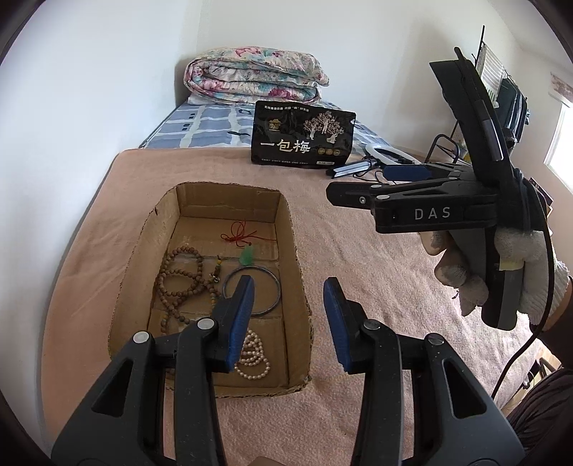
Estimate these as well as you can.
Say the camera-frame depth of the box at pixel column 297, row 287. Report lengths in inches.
8.4
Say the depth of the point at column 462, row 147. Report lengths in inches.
60.4
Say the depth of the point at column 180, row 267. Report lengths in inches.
10.0
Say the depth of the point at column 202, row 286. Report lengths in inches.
9.5
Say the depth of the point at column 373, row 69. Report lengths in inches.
52.9
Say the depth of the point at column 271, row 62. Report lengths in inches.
33.2
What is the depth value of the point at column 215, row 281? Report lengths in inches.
10.0
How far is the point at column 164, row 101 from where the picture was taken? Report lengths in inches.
28.1
